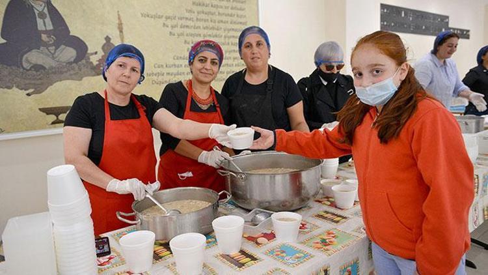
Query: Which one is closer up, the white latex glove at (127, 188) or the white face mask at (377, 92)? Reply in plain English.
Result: Pretty sure it's the white face mask.
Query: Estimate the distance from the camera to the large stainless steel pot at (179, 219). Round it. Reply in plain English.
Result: Roughly 5ft from the viewpoint.
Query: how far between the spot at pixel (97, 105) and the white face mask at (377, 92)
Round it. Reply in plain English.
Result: Looks like 4ft.
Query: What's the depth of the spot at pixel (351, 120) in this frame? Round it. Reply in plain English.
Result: I'd estimate 6ft.
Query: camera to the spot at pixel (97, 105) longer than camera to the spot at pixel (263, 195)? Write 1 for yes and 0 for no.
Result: 1
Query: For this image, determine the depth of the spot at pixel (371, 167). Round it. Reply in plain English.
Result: 5ft, roughly.
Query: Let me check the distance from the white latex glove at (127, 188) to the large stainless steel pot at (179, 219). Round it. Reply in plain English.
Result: 1ft or so.
